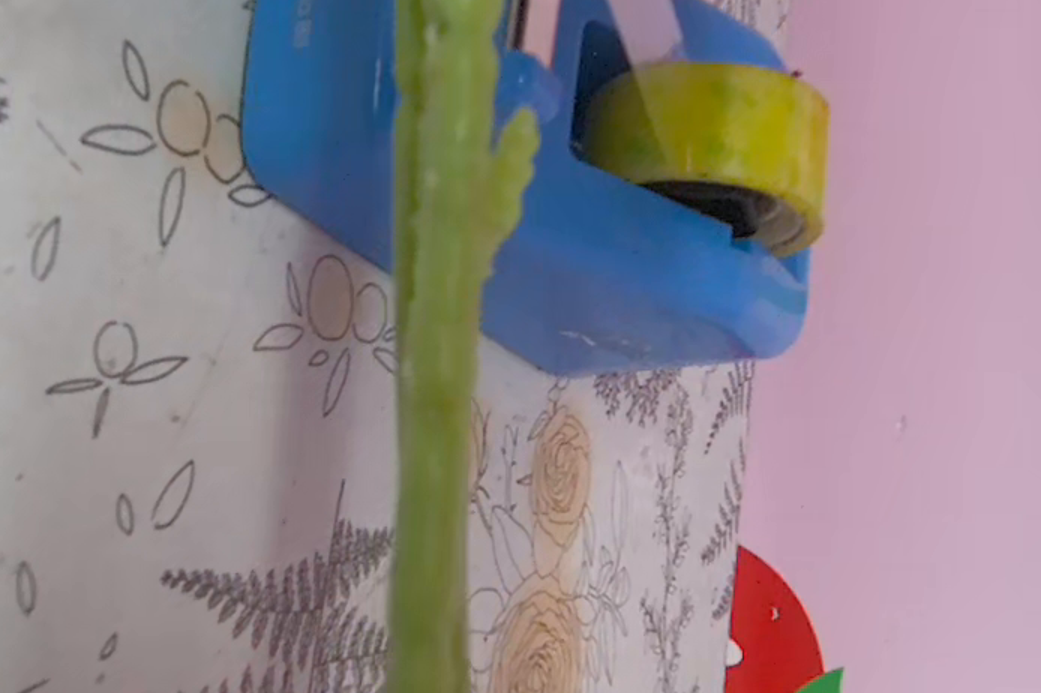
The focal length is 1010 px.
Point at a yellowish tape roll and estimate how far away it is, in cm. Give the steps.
Pixel: (711, 134)
Edges: (615, 81), (823, 185)
Apparent size = √((823 - 615)² + (185 - 81)²) = 233 px
Physical size ≈ 3.8 cm
Distance = focal length · physical size / apparent size = 1010 · 3.8 / 233 = 16.5 cm
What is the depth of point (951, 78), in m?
0.351
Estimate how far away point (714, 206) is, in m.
0.174
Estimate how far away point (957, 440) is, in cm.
32.5
